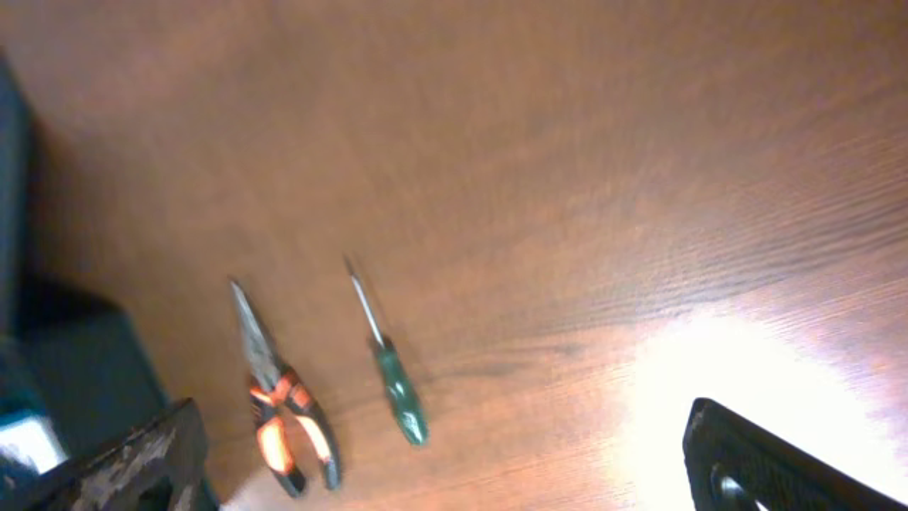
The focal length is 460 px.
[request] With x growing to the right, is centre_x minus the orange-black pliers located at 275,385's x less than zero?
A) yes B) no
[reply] B
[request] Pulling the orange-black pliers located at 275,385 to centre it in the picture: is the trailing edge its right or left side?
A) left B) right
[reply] A
